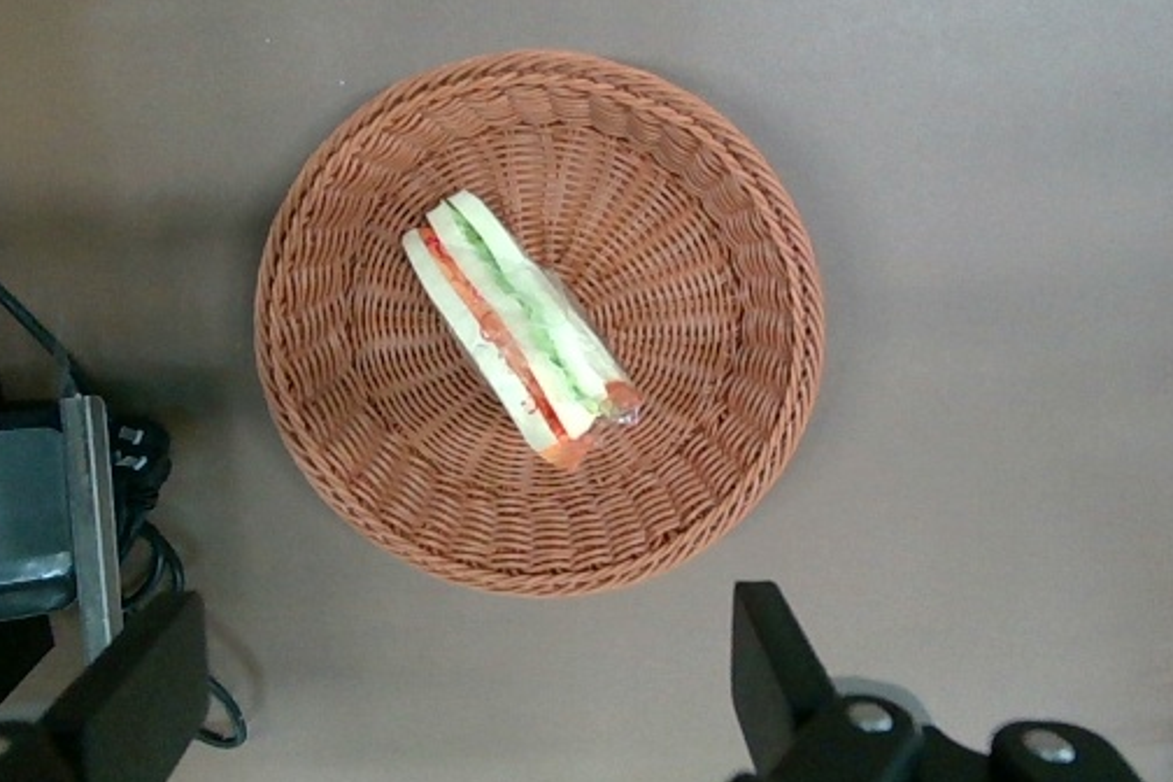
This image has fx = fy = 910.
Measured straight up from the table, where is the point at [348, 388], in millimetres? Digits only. 18
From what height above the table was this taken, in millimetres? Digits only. 500
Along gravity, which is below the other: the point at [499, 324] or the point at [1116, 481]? point at [1116, 481]
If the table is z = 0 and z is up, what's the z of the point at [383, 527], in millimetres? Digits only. 51
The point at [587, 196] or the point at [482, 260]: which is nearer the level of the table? point at [587, 196]
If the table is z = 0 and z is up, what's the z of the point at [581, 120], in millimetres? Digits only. 20
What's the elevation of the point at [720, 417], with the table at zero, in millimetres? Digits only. 18
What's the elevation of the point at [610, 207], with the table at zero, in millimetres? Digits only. 15
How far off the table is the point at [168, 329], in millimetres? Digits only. 0
